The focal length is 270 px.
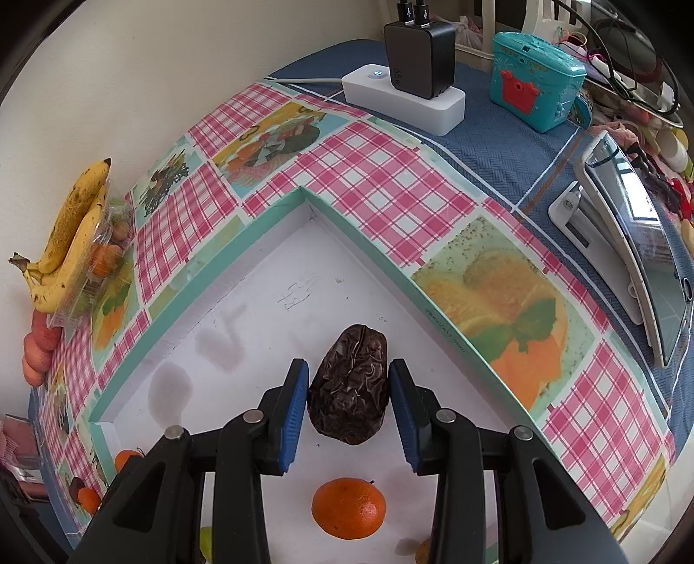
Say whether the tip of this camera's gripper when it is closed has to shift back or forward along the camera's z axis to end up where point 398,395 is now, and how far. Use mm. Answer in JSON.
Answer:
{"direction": "back", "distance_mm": 36}

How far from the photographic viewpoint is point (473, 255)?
14.7cm

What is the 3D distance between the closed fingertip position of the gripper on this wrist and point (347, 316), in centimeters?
3.3

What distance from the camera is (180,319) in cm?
16.0

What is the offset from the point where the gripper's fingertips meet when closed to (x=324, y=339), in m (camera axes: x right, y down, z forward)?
(-0.013, -0.013, 0.018)

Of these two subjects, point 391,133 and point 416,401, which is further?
point 391,133

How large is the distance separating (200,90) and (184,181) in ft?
0.560

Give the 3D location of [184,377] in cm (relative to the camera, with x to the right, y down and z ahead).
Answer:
(-11.7, 5.7, 16.0)

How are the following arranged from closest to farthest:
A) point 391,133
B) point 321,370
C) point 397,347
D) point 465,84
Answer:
point 321,370, point 397,347, point 391,133, point 465,84

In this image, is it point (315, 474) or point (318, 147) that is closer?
point (315, 474)

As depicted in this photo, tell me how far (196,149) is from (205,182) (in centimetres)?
9.3

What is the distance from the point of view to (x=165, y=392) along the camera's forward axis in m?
0.161

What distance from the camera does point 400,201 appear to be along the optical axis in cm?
16.7

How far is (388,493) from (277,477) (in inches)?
2.56

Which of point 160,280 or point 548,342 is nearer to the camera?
point 548,342

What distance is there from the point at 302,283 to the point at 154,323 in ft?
0.354

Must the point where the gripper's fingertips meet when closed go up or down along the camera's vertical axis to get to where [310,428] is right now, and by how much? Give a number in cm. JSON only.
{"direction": "down", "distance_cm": 3.6}

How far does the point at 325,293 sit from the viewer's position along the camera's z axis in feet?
0.510

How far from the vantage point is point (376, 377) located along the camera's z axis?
107 mm

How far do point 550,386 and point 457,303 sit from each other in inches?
3.04

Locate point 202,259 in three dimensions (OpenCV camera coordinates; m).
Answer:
(-0.111, -0.030, 0.183)

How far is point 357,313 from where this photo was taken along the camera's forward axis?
0.148 metres

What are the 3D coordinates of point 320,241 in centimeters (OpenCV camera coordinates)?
(-1.6, -3.6, 16.6)

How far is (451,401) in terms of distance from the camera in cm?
12.3

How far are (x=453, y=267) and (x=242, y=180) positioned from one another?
0.588ft

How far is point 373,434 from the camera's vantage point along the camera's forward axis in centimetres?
10.5

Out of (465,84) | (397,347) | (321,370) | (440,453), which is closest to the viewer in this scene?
(440,453)
